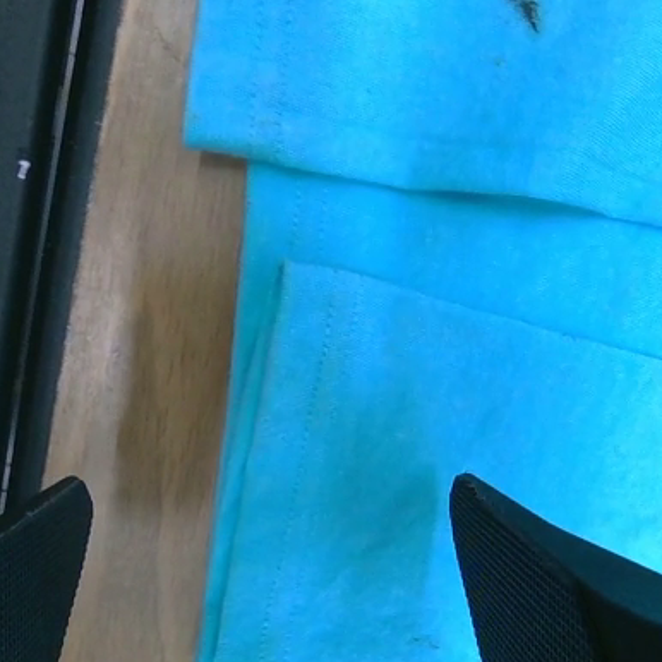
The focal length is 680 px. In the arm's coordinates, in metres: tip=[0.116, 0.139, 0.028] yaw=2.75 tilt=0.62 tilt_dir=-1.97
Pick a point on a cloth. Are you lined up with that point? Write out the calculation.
Cloth: at (559, 201)
Spot straight below the gripper: (267, 469)
Offset right in the image: about 0.066 m
Offset up in the image: about 0.061 m
Image right, in the arm's axes = (cos(yaw), sin(yaw)) = (cos(2.75), sin(2.75)) = (-0.924, 0.382)
Image up, in the arm's axes = (-sin(yaw), cos(yaw)) = (-0.382, -0.924)
Move = offset right * image right + offset up * image up = 0.066 * (-0.924, 0.382) + 0.061 * (-0.382, -0.924) = (-0.084, -0.031) m
New position = tip + move = (0.116, 0.139) + (-0.084, -0.031) = (0.032, 0.108) m
Length of the move = sqrt((-0.084)^2 + (-0.031)^2) = 0.090 m
Lined up (within 0.02 m)? 0.090 >= 0.02, so no
